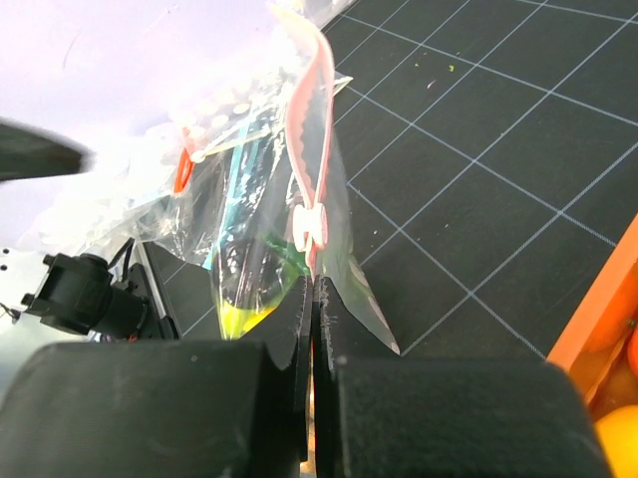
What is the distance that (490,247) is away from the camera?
36.3cm

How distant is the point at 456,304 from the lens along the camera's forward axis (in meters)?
0.354

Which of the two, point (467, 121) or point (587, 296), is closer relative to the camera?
point (587, 296)

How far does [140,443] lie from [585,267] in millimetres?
370

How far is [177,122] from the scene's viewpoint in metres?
0.660

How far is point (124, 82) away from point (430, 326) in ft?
2.016

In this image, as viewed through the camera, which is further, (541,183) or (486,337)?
(541,183)

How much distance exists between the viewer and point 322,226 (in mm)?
130

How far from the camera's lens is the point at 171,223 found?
1.869 feet

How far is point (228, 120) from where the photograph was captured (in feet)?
2.012

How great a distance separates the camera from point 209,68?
2.273 feet

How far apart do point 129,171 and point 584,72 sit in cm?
61.7

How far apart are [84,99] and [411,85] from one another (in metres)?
0.516

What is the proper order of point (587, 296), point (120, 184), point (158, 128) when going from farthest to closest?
point (158, 128) > point (120, 184) > point (587, 296)

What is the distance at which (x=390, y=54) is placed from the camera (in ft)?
1.864

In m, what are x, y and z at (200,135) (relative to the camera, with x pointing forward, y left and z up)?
(0.597, 0.183, 0.157)

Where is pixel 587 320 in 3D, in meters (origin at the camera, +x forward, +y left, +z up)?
(0.157, -0.109, -0.033)
